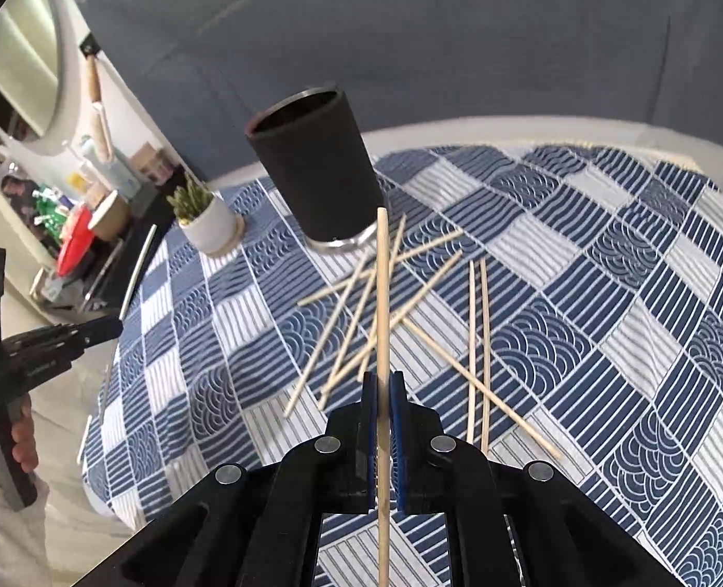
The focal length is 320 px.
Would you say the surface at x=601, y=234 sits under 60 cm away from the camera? Yep.
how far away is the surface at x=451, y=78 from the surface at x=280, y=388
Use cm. 46.9
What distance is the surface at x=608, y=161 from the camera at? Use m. 0.304
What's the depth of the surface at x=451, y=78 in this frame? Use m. 0.380
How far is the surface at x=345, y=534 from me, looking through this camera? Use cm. 19.8
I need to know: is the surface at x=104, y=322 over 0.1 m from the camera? Yep.
